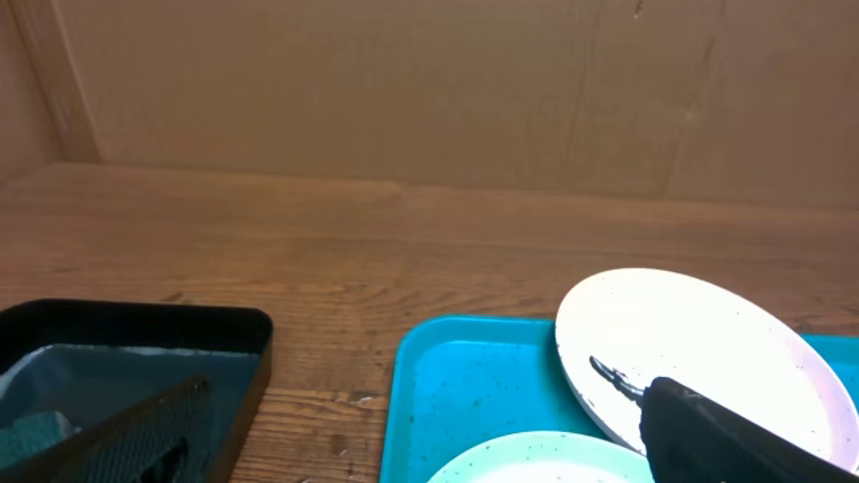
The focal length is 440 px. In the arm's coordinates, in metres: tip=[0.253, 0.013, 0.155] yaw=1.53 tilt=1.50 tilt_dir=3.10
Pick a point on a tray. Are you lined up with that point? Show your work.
Tray: pixel (481, 389)
Spot straight below the gripper: below the image
Gap right in the image ~ 0.045 m
Gap up in the image ~ 0.145 m
Image right, in the arm's axes = (cos(yaw), sin(yaw)) = (cos(1.53), sin(1.53)) = (0.041, 0.999)
Image up, in the arm's axes = (-sin(yaw), cos(yaw)) = (-0.999, 0.041)
Move = gap right * image right + gap up * image up = 0.045 * (0.041, 0.999) + 0.145 * (-0.999, 0.041) = (-0.143, 0.051) m
Goal = tip + move = (0.253, 0.013) + (-0.143, 0.051) = (0.110, 0.064) m
Length of the move = sqrt((-0.143)**2 + 0.051**2) = 0.152 m
Lined up (within 0.02 m)? 0.152 >= 0.02, so no
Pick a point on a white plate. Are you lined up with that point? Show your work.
White plate: pixel (648, 319)
Spot straight below the gripper: below the image
Gap right in the image ~ 0.184 m
Gap up in the image ~ 0.206 m
Image right, in the arm's axes = (cos(yaw), sin(yaw)) = (cos(1.53), sin(1.53)) = (0.041, 0.999)
Image up, in the arm's axes = (-sin(yaw), cos(yaw)) = (-0.999, 0.041)
Move = gap right * image right + gap up * image up = 0.184 * (0.041, 0.999) + 0.206 * (-0.999, 0.041) = (-0.198, 0.192) m
Goal = tip + move = (0.253, 0.013) + (-0.198, 0.192) = (0.055, 0.205) m
Length of the move = sqrt((-0.198)**2 + 0.192**2) = 0.276 m
Lined up (within 0.02 m)? 0.276 >= 0.02, so no
